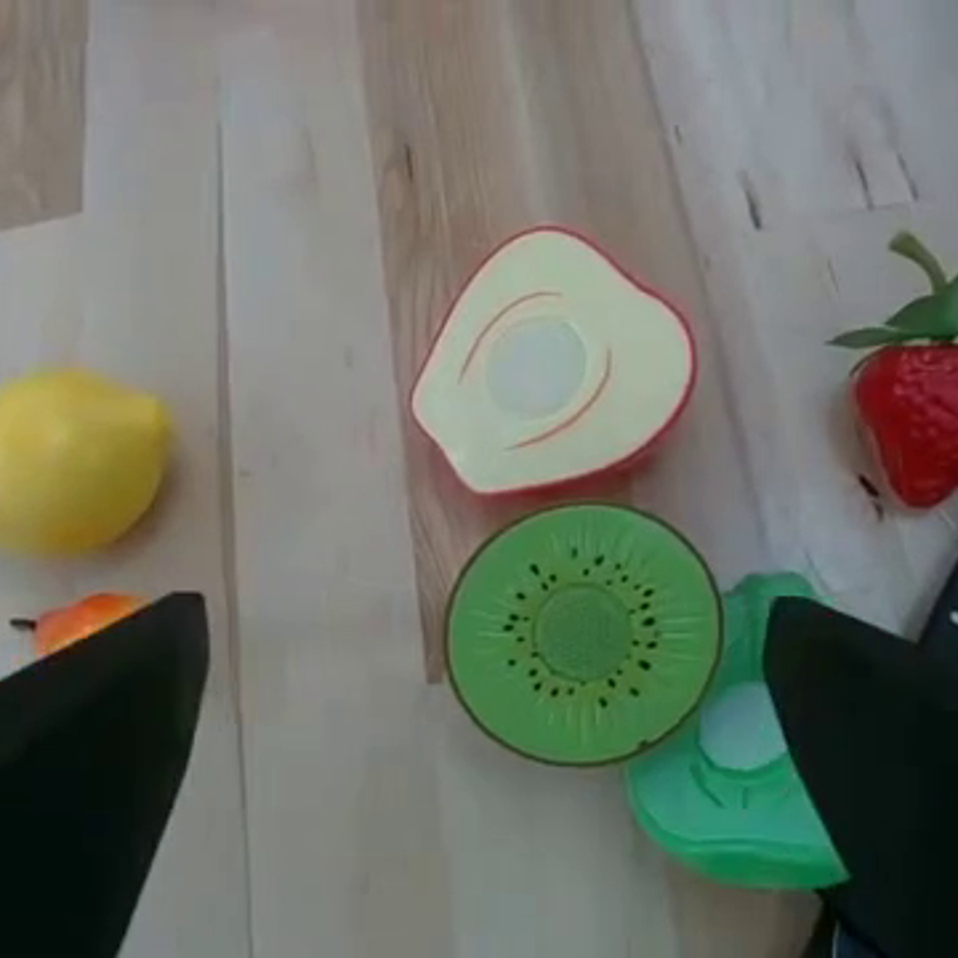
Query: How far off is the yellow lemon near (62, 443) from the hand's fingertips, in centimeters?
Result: About 12.1 cm
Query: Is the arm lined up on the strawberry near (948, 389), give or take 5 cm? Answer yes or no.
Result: No
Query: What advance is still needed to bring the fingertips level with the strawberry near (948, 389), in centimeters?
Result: About 6.5 cm
